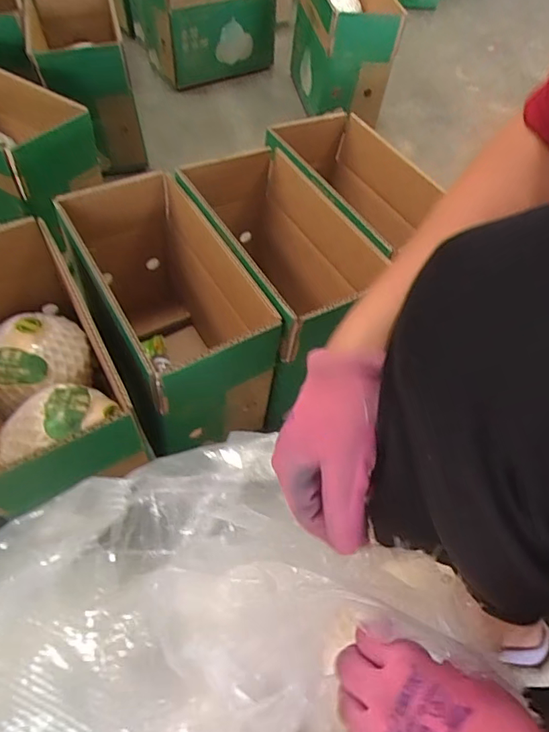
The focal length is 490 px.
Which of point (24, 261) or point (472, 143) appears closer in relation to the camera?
point (24, 261)

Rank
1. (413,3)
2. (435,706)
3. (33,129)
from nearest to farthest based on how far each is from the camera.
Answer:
(435,706) < (33,129) < (413,3)

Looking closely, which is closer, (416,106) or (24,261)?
(24,261)

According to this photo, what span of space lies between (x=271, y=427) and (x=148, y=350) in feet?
0.67

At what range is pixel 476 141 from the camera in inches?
40.57

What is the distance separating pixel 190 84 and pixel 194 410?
0.89m

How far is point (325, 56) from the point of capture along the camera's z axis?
0.91m

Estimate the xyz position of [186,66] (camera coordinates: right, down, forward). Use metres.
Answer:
(-0.189, -0.647, 1.059)

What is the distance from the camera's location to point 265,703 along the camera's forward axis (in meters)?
0.29

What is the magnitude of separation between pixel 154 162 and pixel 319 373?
2.589 ft

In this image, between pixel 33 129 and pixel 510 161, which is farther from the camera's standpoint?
pixel 33 129

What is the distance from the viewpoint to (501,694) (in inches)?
10.54

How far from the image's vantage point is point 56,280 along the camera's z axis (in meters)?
0.58

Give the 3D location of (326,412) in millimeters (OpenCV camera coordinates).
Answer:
(32, 29, 305)

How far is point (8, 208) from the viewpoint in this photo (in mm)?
655

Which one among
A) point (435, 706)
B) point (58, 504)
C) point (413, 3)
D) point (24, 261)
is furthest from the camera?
point (413, 3)

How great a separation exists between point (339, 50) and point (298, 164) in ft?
1.52

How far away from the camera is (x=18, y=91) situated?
69.5 cm

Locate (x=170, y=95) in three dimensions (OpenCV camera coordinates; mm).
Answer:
(-225, -587, 1063)

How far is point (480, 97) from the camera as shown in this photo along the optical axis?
1180 millimetres

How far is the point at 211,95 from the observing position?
1.09 m

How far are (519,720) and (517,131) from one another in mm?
338
